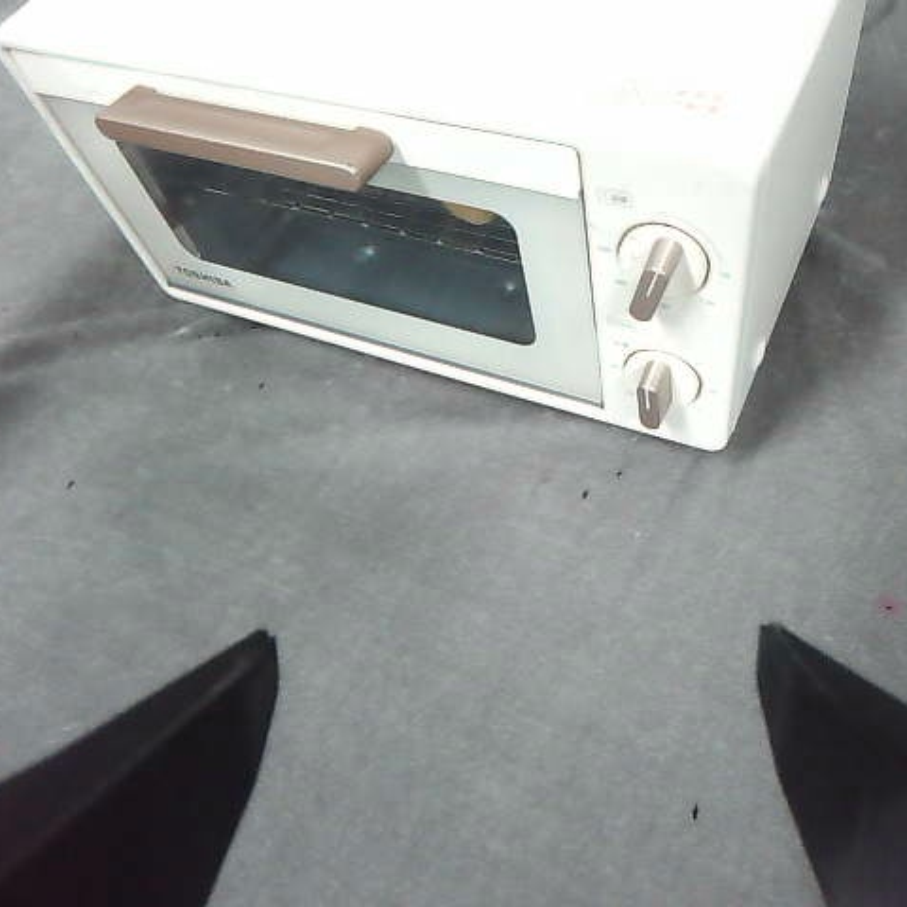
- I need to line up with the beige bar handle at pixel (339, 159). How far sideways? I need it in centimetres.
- 7.0 cm left
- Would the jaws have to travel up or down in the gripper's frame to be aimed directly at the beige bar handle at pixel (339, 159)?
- up
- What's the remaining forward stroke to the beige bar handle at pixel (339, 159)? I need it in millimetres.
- 251 mm
